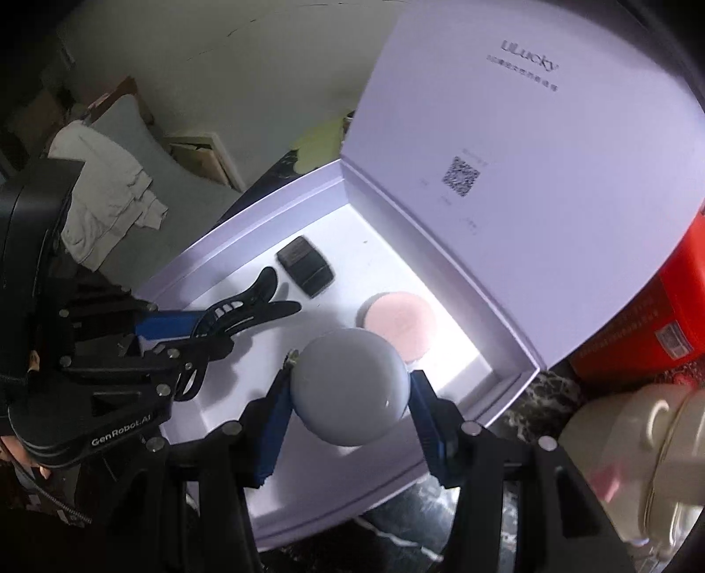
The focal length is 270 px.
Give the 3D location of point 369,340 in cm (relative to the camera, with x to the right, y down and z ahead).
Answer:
(0.7, 1.4, 10.5)

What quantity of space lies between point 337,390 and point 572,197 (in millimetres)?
138

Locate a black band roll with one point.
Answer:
(306, 265)

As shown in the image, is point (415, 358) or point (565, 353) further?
point (415, 358)

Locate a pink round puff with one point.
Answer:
(399,315)

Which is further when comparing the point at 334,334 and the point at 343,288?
the point at 343,288

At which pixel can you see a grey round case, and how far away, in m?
(350,388), 0.098 m

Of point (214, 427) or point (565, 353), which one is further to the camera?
point (214, 427)

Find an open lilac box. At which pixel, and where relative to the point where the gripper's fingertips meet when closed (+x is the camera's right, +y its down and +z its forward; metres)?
(507,379), offset (0.105, 0.015, 0.028)

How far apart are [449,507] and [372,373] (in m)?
0.15

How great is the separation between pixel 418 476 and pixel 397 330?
0.317 feet

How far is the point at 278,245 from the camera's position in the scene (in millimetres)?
250

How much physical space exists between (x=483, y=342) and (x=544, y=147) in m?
0.13

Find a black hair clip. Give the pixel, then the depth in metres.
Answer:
(247, 311), 0.160 metres

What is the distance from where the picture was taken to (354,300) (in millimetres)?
218

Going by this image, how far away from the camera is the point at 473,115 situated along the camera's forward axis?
113 millimetres

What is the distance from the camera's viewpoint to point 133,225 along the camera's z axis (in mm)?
583

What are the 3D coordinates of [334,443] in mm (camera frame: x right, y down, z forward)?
(-7, 55, 96)

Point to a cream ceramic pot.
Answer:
(639, 459)

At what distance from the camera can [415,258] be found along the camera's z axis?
20.2 centimetres

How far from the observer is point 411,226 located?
7.02 inches

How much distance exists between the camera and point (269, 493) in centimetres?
16.3

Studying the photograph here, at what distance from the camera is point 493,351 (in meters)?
0.17
